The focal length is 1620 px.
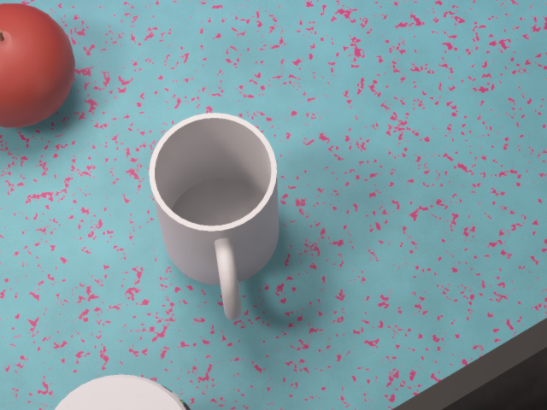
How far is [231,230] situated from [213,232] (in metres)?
0.010

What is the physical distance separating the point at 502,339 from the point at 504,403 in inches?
4.07

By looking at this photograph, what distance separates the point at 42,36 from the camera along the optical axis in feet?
3.176

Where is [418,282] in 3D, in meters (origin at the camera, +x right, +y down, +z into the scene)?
(0.088, 0.047, 0.976)

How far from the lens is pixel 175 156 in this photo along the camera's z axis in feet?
3.085

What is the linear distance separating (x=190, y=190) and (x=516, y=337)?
0.279 meters

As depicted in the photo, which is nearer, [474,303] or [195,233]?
[195,233]

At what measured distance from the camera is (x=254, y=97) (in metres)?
1.022

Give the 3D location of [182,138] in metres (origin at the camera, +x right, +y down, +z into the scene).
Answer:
(-0.052, -0.038, 0.927)

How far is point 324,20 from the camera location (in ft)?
3.416

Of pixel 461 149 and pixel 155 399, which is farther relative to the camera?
pixel 461 149

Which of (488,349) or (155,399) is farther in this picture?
(488,349)

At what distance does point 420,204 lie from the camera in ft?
3.262

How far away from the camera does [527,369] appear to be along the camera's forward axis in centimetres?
81.0

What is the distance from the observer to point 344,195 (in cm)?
99.7

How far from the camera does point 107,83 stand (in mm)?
1028

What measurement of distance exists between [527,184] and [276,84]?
0.170 meters
